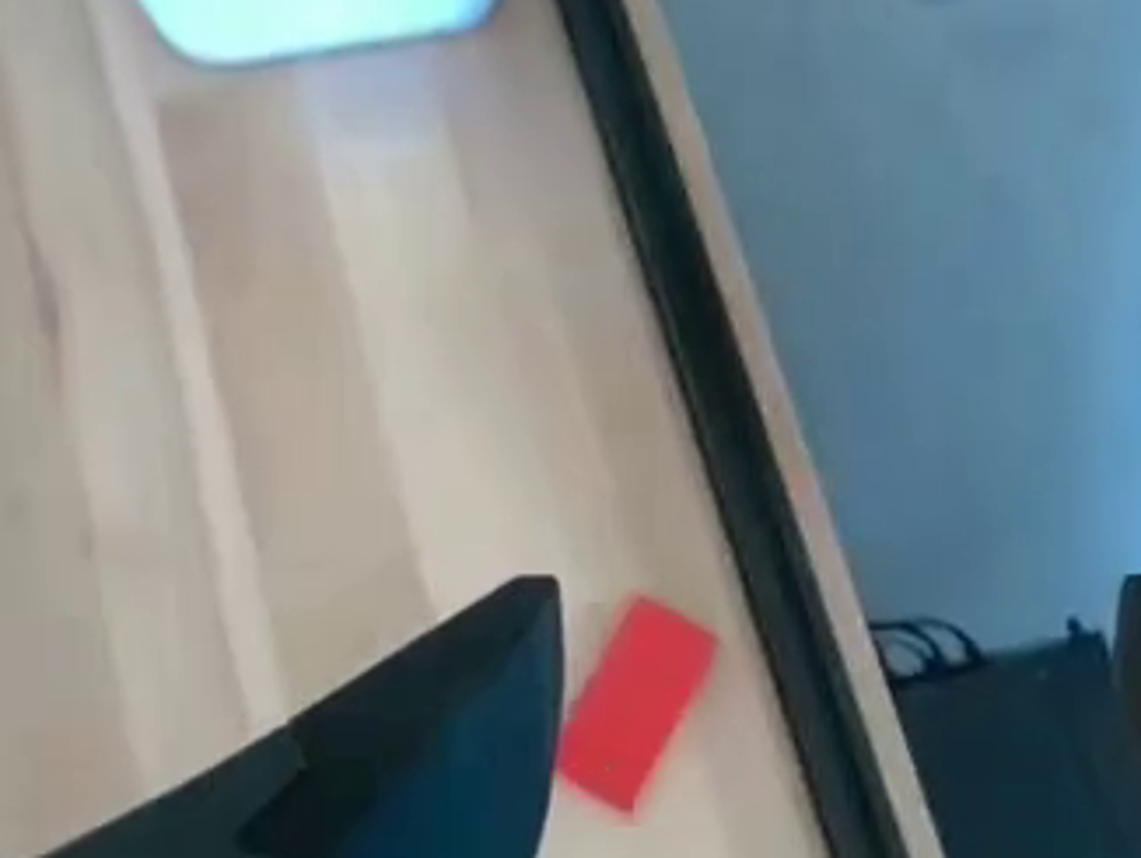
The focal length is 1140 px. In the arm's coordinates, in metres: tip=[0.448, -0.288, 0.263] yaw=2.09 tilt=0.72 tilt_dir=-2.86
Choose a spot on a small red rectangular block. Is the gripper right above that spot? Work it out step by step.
Small red rectangular block: at (652, 670)
Where the gripper would land: (573, 775)
Gap right in the picture ≈ 0.024 m
Gap up in the picture ≈ 0.034 m
Picture right, in the arm's axes = (cos(yaw), sin(yaw)) = (cos(2.09), sin(2.09)) = (-0.496, 0.868)
Picture up, in the arm's axes = (-sin(yaw), cos(yaw)) = (-0.868, -0.496)
Move = gap right * picture right + gap up * picture up = 0.024 * (-0.496, 0.868) + 0.034 * (-0.868, -0.496) = (-0.041, 0.004) m
New position = tip + move = (0.448, -0.288) + (-0.041, 0.004) = (0.407, -0.284) m
Length of the move = sqrt((-0.041)^2 + 0.004^2) = 0.041 m
Lined up (within 0.02 m)? 0.041 >= 0.02, so no
